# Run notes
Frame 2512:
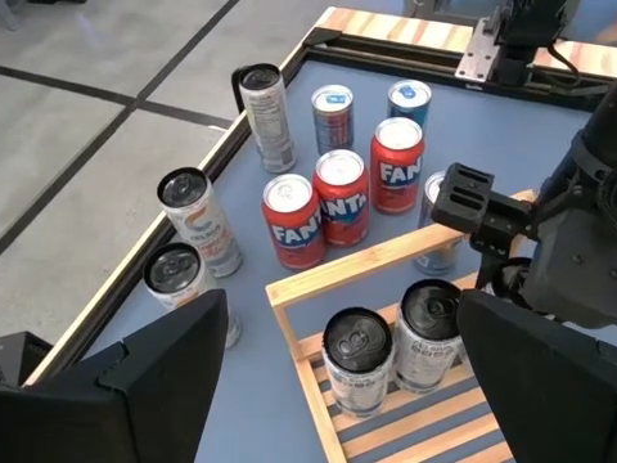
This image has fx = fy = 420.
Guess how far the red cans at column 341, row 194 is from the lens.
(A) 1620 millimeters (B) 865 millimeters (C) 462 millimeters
C

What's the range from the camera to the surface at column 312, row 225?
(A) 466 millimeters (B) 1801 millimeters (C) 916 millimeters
A

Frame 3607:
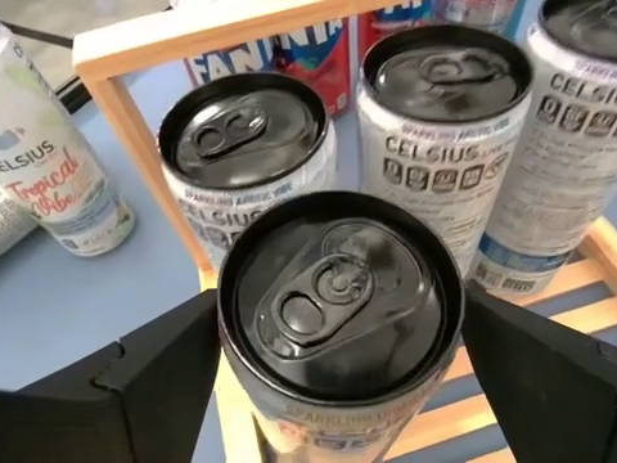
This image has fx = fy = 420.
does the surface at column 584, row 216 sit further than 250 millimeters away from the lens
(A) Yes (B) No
B

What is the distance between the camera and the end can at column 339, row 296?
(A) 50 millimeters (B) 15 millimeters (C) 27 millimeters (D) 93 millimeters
D

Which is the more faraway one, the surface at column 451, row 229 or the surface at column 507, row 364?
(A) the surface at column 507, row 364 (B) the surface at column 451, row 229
B

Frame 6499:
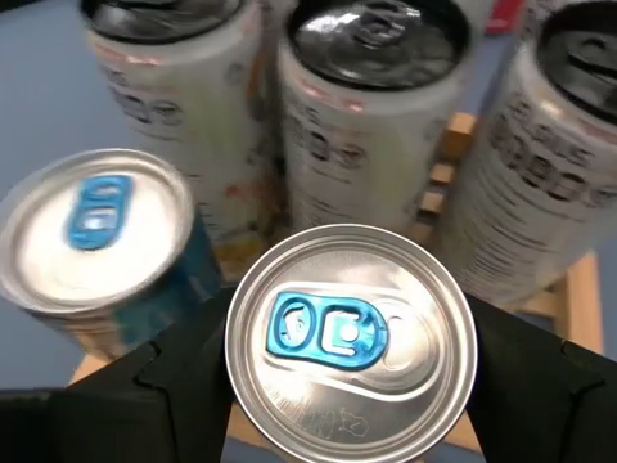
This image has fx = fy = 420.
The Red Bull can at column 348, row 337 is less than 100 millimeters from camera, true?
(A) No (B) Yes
B

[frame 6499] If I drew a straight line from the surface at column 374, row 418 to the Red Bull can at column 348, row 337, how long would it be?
15 millimeters

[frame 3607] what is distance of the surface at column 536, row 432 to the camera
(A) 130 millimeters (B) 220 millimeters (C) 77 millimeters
C

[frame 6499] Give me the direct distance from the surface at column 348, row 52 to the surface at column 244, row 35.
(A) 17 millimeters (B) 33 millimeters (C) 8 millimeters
B

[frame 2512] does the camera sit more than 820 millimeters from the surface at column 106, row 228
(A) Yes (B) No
A

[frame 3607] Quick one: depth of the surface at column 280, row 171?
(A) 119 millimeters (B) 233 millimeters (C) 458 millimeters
A

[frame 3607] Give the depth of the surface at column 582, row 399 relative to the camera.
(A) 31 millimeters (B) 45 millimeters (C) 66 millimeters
C

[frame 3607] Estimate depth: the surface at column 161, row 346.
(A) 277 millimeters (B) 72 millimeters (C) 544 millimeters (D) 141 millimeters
B

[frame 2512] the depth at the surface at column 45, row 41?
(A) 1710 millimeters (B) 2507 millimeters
B

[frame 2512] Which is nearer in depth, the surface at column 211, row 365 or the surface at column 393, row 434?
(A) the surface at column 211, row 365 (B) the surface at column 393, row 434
A

